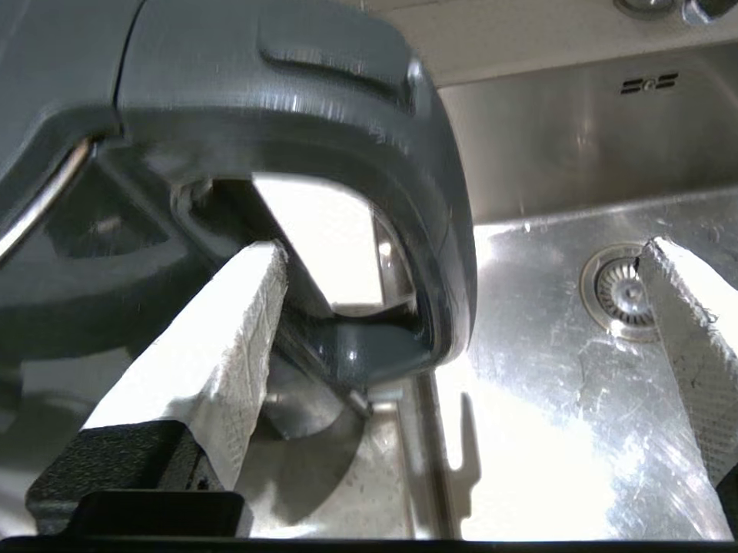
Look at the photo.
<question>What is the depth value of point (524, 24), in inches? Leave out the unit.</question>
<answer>15.7</answer>
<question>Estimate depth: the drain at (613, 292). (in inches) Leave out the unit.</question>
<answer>20.1</answer>
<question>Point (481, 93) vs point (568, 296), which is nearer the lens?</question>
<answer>point (481, 93)</answer>
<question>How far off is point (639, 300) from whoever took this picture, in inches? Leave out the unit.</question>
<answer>19.6</answer>
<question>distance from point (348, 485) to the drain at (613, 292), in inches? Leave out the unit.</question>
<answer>14.9</answer>
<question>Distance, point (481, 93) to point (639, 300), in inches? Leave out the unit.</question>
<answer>11.0</answer>
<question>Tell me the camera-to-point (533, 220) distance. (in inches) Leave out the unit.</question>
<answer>21.9</answer>
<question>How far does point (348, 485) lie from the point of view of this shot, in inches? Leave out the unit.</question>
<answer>10.3</answer>
